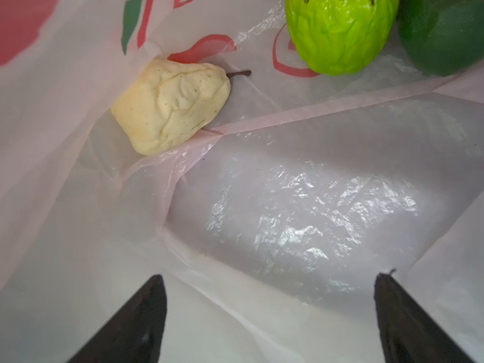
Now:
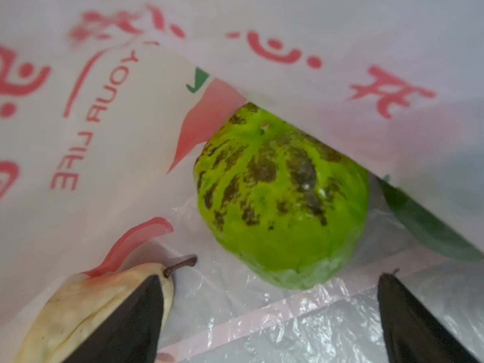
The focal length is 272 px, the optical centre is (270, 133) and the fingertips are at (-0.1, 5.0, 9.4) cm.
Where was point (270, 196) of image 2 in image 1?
out of view
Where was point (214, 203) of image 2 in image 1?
out of view
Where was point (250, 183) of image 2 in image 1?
out of view
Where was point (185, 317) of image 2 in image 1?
[235, 109]
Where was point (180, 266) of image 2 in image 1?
[238, 74]
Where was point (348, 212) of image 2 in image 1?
[386, 5]
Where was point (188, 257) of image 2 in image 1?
[244, 70]
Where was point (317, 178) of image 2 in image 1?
out of view
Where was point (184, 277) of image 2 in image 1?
[239, 83]
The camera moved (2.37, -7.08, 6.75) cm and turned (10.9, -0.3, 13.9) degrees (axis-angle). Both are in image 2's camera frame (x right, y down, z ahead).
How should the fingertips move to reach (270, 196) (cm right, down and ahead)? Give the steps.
In image 1: out of view, so can't triangulate
Depth ≈ 8.2 cm
Right of the camera = (x - centre x) × depth / focal length = (270 - 270) × 8.2 / 272 = 0.0 cm
Down from the camera = (y - centre y) × depth / focal length = (196 - 133) × 8.2 / 272 = 1.9 cm
From the fingertips = (right, down, depth) - fingertips = (0.0, 1.9, 8.2) - (-0.1, 5.0, 9.4) = (0.1, -3.1, -1.2) cm
Between the fingers? no
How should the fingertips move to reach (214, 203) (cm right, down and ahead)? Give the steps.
In image 1: out of view, so can't triangulate
Depth ≈ 9.0 cm
Right of the camera = (x - centre x) × depth / focal length = (214 - 270) × 9.0 / 272 = -1.9 cm
Down from the camera = (y - centre y) × depth / focal length = (203 - 133) × 9.0 / 272 = 2.3 cm
From the fingertips = (right, down, depth) - fingertips = (-1.9, 2.3, 9.0) - (-0.1, 5.0, 9.4) = (-1.8, -2.7, -0.4) cm
Between the fingers? no
